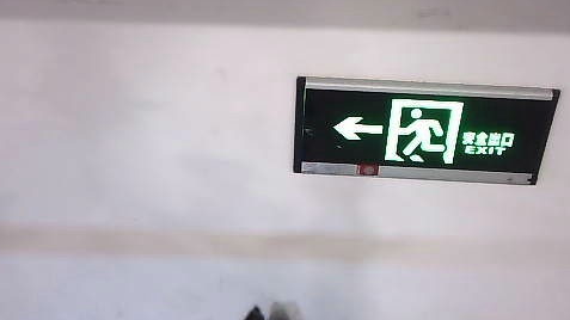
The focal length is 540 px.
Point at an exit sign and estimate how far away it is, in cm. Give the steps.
Pixel: (475, 134)
Opposite edges: (296, 125), (548, 136)
Size in the image = √((548 - 296)² + (136 - 125)²) = 252 px
Physical size ≈ 39.0 cm
Distance = focal length · physical size / size in the image = 540 · 39.0 / 252 = 83.6 cm
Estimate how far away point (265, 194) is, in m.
0.901
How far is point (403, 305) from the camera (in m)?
1.034
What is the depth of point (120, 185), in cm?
89.2
